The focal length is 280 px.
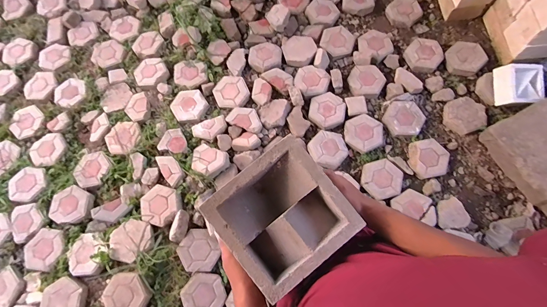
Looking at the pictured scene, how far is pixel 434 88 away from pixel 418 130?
0.271m

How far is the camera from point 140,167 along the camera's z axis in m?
1.559

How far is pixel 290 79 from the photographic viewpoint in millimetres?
1664

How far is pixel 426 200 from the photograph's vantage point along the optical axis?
1.477m

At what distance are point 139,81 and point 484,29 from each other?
2.188m

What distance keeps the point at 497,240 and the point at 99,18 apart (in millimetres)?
2708

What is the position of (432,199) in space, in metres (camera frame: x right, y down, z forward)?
(0.837, 0.240, 1.493)

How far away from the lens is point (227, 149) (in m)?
1.579

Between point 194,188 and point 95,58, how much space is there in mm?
1149

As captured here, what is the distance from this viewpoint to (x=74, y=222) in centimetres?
147.7

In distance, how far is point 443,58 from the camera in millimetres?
1667

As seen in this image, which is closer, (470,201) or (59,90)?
(470,201)

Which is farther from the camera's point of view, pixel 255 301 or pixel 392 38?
pixel 392 38

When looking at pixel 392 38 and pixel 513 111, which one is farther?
pixel 392 38

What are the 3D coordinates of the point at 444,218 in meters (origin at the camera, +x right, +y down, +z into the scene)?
(0.869, 0.330, 1.445)

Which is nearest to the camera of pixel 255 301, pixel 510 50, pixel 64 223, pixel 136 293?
pixel 255 301

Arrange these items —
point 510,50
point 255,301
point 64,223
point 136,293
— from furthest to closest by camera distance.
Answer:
point 510,50, point 64,223, point 136,293, point 255,301

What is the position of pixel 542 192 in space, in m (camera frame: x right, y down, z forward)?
(1.253, 0.180, 1.323)

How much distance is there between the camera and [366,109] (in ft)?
5.265

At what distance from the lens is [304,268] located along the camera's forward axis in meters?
0.455

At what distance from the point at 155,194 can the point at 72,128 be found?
700mm

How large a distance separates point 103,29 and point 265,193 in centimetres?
200.2

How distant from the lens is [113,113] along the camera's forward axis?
169.1 cm
